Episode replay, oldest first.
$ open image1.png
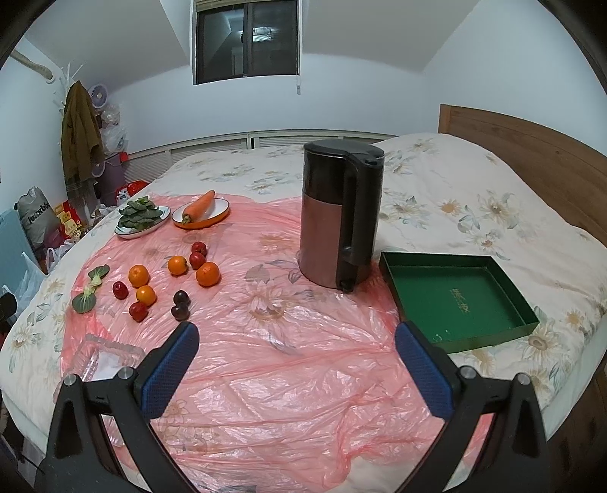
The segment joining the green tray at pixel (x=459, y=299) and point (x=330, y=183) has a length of 0.32 meters.
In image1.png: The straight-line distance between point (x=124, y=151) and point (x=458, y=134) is 2.93 meters.
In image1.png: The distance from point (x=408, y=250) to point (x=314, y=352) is 0.33 meters.
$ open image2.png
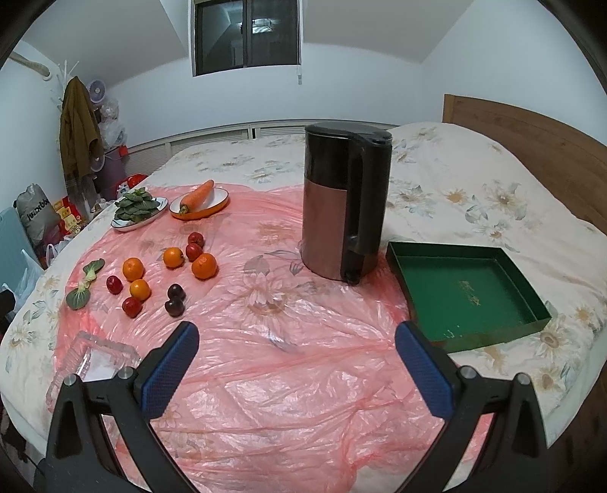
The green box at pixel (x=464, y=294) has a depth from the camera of 0.32 meters.
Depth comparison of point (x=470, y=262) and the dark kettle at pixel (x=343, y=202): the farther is point (x=470, y=262).
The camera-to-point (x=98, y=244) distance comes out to 0.45 meters.
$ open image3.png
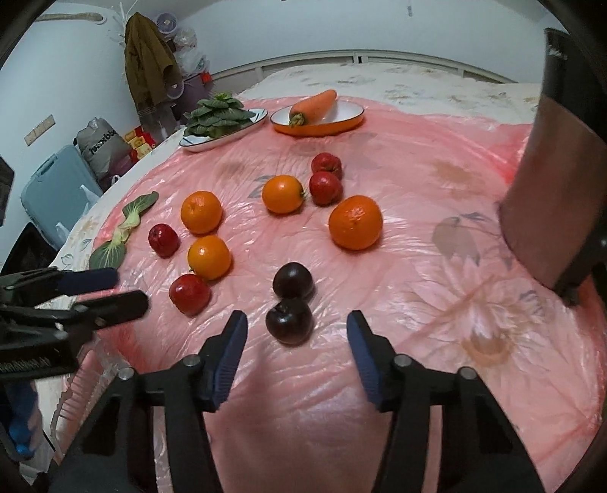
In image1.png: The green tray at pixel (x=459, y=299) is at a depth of 0.35 meters.
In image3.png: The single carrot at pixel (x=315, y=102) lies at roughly 0.34 meters from the camera.
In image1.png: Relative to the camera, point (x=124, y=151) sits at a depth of 1.68 meters.
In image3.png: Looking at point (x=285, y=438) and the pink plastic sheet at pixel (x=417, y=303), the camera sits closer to point (x=285, y=438).
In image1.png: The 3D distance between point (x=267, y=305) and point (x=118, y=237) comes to 0.53 meters.
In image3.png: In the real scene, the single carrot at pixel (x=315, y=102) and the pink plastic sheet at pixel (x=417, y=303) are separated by 0.36 meters, point to point.
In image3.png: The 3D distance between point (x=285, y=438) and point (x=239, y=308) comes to 0.10 meters.
